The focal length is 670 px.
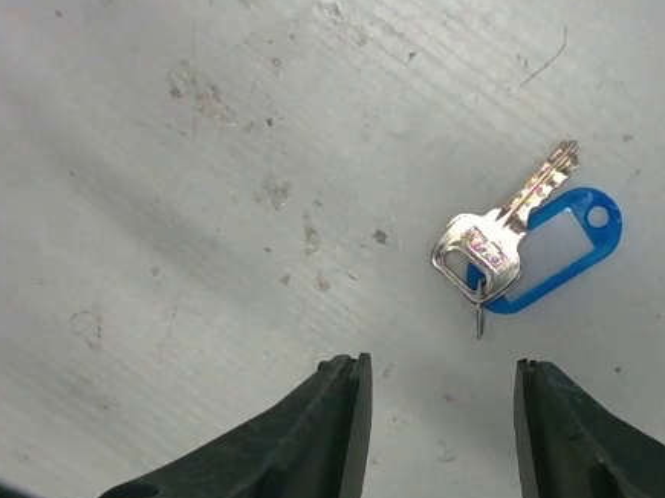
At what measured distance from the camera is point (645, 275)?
0.18m

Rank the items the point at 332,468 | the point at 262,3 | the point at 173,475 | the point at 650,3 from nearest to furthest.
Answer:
the point at 173,475 < the point at 332,468 < the point at 650,3 < the point at 262,3

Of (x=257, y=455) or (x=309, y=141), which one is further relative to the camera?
(x=309, y=141)

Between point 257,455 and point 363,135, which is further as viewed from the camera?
point 363,135

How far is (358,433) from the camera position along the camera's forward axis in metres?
0.14

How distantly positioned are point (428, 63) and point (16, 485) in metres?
0.19

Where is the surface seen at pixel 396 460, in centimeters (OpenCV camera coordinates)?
(2.0, 6.6, 20.5)

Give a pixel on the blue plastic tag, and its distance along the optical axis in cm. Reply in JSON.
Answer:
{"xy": [554, 281], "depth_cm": 18.7}

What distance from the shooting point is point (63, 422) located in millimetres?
226

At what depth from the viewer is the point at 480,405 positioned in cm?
19.7

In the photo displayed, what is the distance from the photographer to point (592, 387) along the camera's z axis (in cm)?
18.9

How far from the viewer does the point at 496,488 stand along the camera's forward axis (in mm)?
200

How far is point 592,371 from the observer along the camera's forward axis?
188mm

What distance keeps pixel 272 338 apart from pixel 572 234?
95 mm

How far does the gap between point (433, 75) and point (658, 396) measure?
0.381 ft

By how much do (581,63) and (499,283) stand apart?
6.6 centimetres

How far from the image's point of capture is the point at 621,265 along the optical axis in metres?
0.18

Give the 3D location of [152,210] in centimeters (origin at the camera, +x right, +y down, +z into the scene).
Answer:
(-5.2, -1.1, 20.9)
